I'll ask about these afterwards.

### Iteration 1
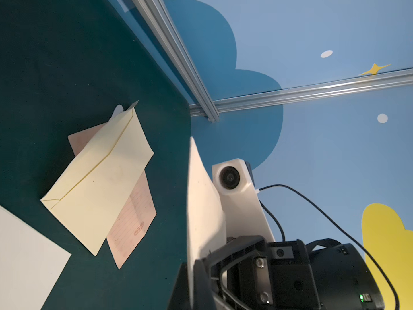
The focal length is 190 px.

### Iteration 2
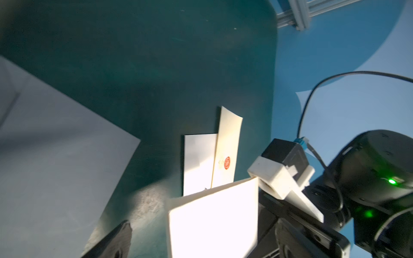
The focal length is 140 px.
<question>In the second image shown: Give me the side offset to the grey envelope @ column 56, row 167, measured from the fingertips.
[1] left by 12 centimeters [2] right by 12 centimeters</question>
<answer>1</answer>
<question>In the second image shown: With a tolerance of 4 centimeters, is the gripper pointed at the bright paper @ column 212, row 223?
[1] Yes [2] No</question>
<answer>1</answer>
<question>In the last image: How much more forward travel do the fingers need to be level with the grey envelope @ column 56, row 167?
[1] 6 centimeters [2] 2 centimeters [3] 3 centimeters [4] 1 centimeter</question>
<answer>3</answer>
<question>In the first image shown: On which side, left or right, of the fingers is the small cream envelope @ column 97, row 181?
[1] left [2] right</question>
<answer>1</answer>
